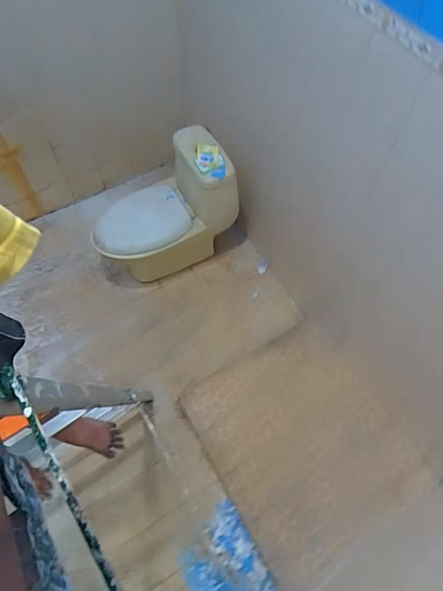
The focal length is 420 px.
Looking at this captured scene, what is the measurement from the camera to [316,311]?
211.9cm

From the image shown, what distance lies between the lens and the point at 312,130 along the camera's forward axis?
1779 mm

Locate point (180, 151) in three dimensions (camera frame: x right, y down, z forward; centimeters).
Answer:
(-18.5, -64.8, 183.4)

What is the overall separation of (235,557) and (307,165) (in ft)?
5.671

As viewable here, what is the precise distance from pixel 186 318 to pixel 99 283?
525 mm

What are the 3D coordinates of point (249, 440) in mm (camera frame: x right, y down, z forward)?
(130, 662, 1961)

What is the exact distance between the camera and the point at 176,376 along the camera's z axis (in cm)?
221.7

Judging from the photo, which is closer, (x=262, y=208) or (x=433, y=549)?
(x=433, y=549)

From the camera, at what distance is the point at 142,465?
2010 mm

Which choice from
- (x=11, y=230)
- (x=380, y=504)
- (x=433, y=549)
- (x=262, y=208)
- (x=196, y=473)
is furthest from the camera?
(x=262, y=208)

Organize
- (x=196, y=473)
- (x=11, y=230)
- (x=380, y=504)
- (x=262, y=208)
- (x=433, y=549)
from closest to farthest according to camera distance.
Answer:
(x=11, y=230), (x=433, y=549), (x=380, y=504), (x=196, y=473), (x=262, y=208)

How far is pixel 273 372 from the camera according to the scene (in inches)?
80.53

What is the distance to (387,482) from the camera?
1.799 m

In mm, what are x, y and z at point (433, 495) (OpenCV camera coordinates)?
(848, 793, 1718)

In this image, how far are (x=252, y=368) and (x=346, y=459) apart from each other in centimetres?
56.7

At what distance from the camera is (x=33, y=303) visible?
88.86 inches

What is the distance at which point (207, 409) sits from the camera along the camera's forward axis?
2.013m

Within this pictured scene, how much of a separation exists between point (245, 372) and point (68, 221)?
1.340 meters

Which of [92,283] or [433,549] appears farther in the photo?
[92,283]

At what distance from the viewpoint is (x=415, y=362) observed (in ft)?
5.898

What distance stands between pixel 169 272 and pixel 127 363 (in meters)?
0.540

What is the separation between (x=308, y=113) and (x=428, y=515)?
168.3 centimetres
